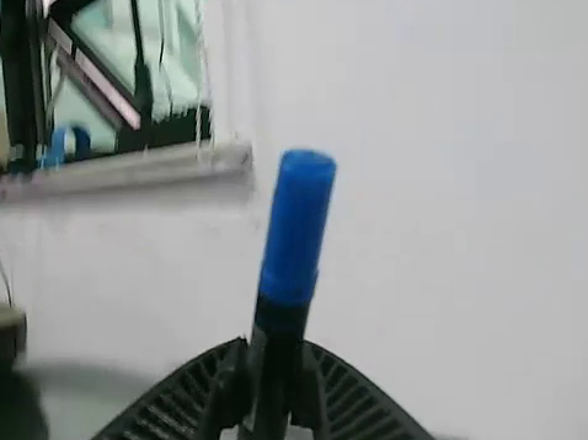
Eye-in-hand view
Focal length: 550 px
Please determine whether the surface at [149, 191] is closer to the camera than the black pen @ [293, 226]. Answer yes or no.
no
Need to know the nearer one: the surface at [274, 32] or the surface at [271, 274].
the surface at [271, 274]
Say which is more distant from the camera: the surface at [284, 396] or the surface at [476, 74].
the surface at [476, 74]
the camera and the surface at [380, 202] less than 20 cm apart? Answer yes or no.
no
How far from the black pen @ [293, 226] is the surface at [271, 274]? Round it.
1 cm
